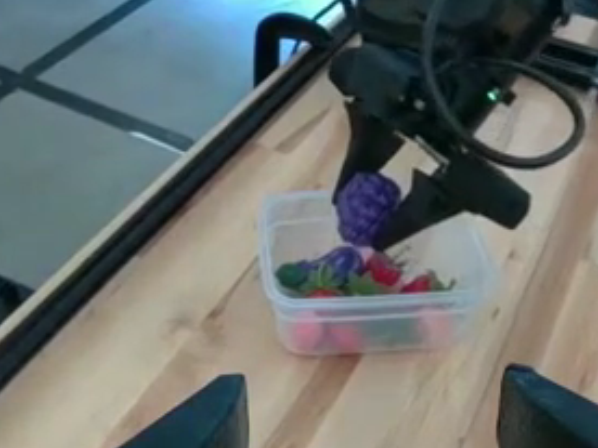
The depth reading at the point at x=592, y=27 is 98.7 cm.
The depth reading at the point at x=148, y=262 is 63.1 cm.
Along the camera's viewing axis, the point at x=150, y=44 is 257.2 cm out.
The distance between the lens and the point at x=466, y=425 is 52.5 cm.
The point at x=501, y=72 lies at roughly 47.5 cm from the camera.
